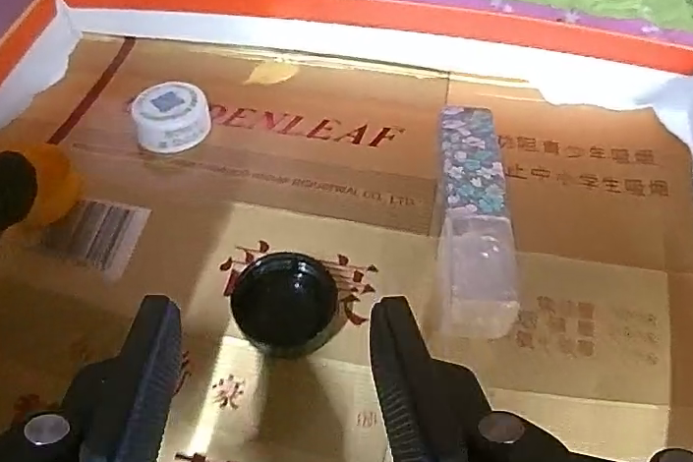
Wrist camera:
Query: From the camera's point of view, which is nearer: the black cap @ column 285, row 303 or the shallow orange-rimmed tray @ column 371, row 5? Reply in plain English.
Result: Of the black cap @ column 285, row 303 and the shallow orange-rimmed tray @ column 371, row 5, the lower depth value goes to the black cap.
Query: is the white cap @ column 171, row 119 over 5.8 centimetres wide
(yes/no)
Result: no
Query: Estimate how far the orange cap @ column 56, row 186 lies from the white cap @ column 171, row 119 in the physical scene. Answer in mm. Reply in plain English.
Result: Taking depth into account, the white cap @ column 171, row 119 and the orange cap @ column 56, row 186 are 49 millimetres apart.
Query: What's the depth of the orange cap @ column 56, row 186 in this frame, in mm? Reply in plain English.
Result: The distance between the lens and the orange cap @ column 56, row 186 is 202 millimetres.
